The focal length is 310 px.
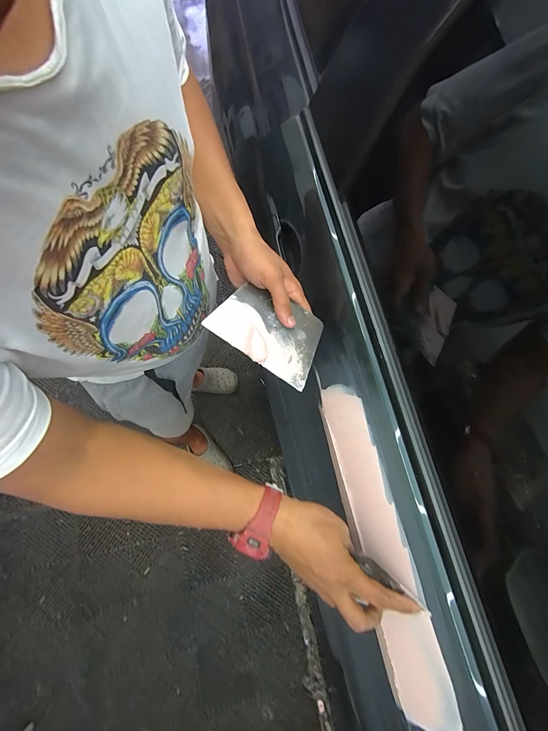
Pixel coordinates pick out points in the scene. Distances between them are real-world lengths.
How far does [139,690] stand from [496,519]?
1.38m

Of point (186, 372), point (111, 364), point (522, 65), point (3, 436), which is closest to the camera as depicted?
point (3, 436)

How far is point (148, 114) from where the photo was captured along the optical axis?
0.23 meters

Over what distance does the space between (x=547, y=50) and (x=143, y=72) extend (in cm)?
46.9

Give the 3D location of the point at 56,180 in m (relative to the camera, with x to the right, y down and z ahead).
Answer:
(-0.138, -0.117, 0.195)

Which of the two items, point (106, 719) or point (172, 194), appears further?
point (106, 719)

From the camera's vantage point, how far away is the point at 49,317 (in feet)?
0.78

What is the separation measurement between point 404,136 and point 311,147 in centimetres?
14.3

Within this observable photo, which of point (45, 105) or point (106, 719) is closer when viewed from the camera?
point (45, 105)

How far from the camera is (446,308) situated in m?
0.47

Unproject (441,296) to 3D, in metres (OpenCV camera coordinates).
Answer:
(0.259, -0.106, 0.477)

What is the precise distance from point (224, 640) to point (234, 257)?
1.43 meters

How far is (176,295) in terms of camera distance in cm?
38.1

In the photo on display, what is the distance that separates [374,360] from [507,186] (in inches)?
12.17

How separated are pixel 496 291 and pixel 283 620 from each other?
4.489ft

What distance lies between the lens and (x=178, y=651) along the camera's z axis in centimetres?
117.4

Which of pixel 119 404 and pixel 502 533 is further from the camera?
pixel 502 533

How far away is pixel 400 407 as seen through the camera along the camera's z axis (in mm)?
376

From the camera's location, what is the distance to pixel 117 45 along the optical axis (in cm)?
19.8

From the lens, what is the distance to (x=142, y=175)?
0.835 ft

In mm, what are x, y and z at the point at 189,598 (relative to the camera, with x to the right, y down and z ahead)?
(-335, 923, 1224)

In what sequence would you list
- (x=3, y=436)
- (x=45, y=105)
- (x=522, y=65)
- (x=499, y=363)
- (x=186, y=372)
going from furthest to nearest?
(x=186, y=372), (x=499, y=363), (x=522, y=65), (x=3, y=436), (x=45, y=105)

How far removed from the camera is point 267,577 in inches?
49.17
